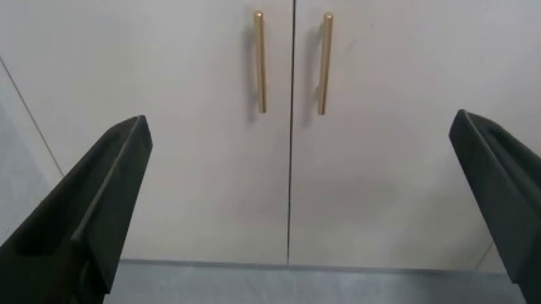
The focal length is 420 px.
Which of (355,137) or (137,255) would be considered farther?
(137,255)

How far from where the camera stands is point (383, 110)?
0.585m

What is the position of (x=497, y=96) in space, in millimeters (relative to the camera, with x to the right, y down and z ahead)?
(309, -75, 558)

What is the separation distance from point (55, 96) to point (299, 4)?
0.384m

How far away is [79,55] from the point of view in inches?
21.52

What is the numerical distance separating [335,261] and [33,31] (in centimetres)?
69.3

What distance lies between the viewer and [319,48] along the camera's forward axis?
0.517 meters

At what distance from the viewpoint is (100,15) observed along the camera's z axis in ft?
1.652

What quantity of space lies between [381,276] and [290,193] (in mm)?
421

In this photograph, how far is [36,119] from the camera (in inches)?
25.06

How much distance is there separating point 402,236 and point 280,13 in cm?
52.0

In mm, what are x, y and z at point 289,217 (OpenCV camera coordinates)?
(33, 123, 778)

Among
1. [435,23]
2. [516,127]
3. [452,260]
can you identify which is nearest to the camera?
[435,23]

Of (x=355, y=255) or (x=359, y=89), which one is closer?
(x=359, y=89)

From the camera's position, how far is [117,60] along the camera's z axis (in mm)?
549

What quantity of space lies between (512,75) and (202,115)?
429 mm

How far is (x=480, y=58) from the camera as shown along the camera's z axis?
0.515 meters

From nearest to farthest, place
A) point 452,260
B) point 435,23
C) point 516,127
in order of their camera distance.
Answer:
point 435,23 → point 516,127 → point 452,260

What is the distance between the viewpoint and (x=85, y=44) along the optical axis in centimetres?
53.5

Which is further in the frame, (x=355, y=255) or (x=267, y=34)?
(x=355, y=255)

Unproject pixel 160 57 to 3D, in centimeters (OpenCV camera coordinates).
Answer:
(-14.7, -12.5, 54.1)

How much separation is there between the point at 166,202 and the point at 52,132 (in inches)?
8.97

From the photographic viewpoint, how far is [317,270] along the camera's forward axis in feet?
3.312
